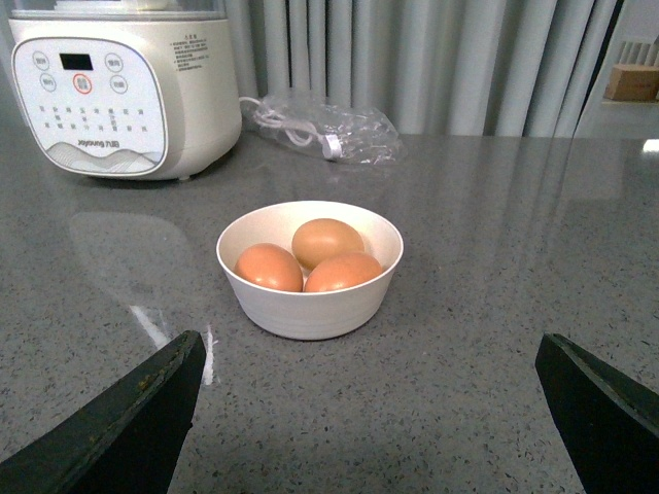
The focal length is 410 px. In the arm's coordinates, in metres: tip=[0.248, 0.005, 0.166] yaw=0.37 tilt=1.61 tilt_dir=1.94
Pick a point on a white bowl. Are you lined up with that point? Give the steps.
White bowl: pixel (327, 314)
Going straight down, the gripper lands: below the image
Error right in the image ≈ -0.011 m
Error up in the image ≈ 0.108 m
Image right, in the arm's axes = (cos(yaw), sin(yaw)) = (cos(0.37), sin(0.37)) = (0.932, 0.362)
Image up, in the arm's axes = (-sin(yaw), cos(yaw)) = (-0.362, 0.932)
Move = error right × image right + error up × image up = -0.011 × (0.932, 0.362) + 0.108 × (-0.362, 0.932) = (-0.049, 0.097) m
New position = tip + move = (0.248, 0.005) + (-0.049, 0.097) = (0.199, 0.102) m
Length of the move = √((-0.049)² + 0.097²) = 0.109 m
Lined up (within 0.02 m)? 0.109 ≥ 0.02, so no
